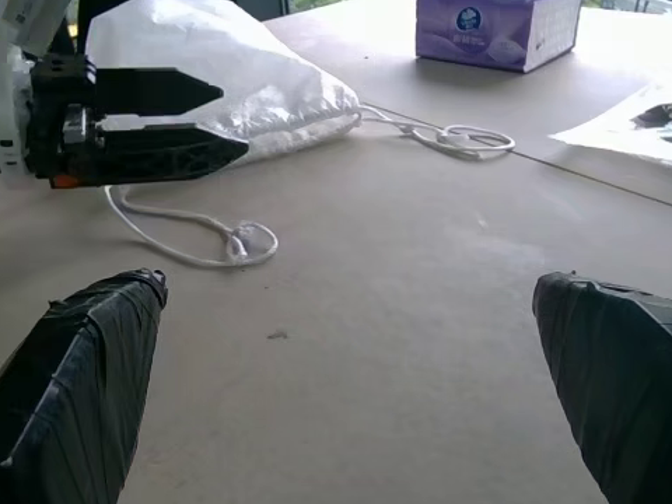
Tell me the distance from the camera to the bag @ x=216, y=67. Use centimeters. ~43.1 centimetres.
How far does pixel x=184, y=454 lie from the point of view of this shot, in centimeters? ~18.8 centimetres.
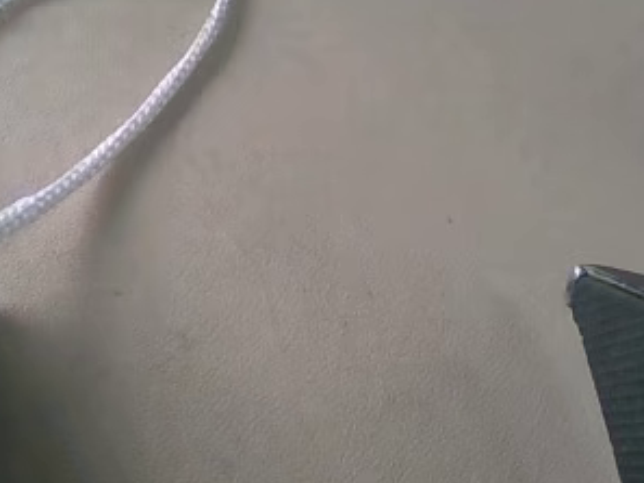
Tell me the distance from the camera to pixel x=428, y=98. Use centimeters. ~14.6 centimetres.
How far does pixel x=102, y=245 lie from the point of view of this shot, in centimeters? ~11.2 centimetres.
